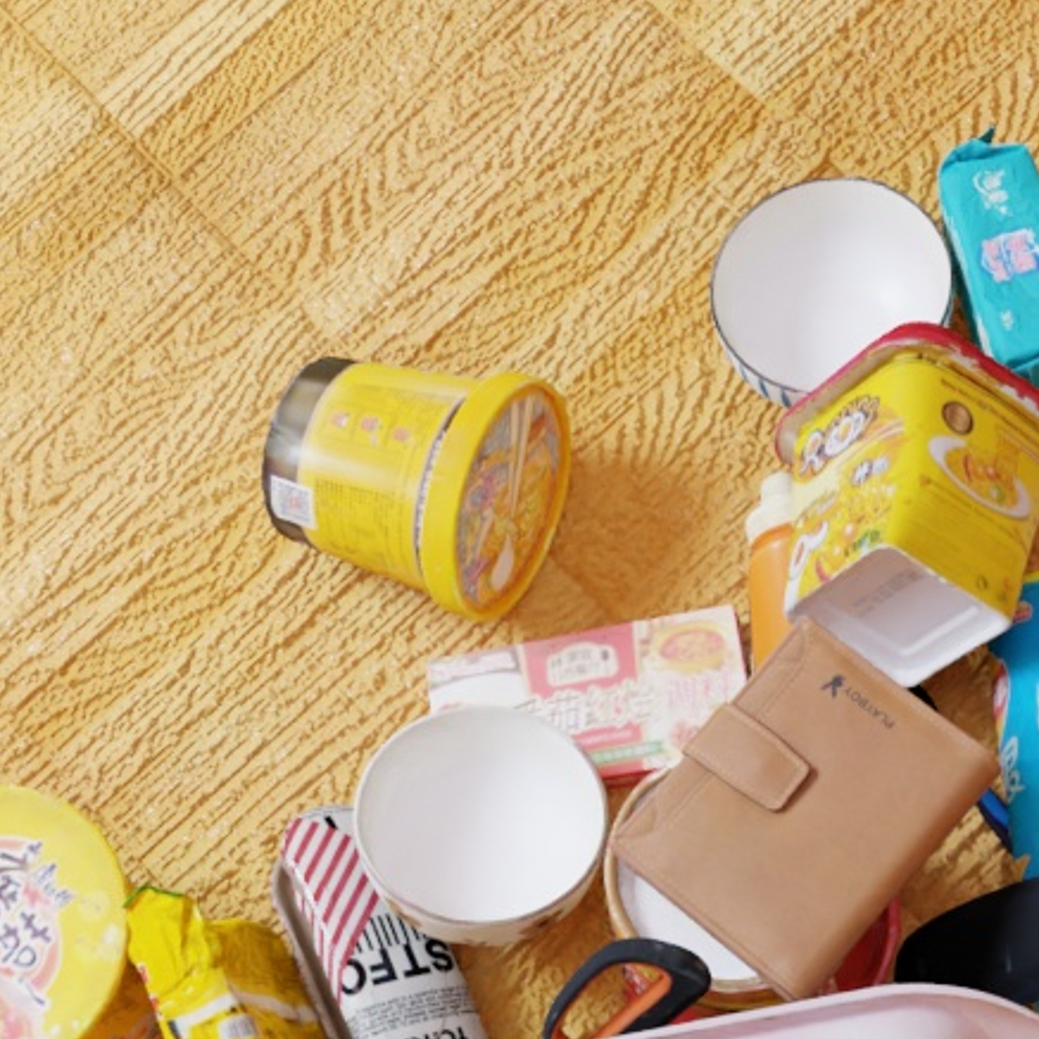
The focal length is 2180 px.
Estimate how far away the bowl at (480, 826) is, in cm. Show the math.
Endpoints: (353, 816), (609, 816)
Real size ≈ 11.6 cm
Size in pixels = 609 − 353 = 256 px
Depth = focal length × real size ÷ size in pixels = 2180 × 11.6 ÷ 256 = 98.8 cm
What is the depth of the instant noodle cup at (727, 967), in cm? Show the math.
Endpoints: (606, 905), (900, 905)
Real size ≈ 13.0 cm
Size in pixels = 900 − 606 = 294 px
Depth = focal length × real size ÷ size in pixels = 2180 × 13.0 ÷ 294 = 96.4 cm
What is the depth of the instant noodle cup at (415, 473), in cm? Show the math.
Endpoints: (260, 485), (568, 485)
Real size ≈ 14.8 cm
Size in pixels = 568 − 260 = 308 px
Depth = focal length × real size ÷ size in pixels = 2180 × 14.8 ÷ 308 = 104.8 cm
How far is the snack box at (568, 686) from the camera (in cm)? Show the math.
Endpoints: (429, 708), (744, 648)
Real size ≈ 15.3 cm
Size in pixels = √((744 − 429)² + (708 − 648)²) = 321 px
Depth = focal length × real size ÷ size in pixels = 2180 × 15.3 ÷ 321 = 103.9 cm
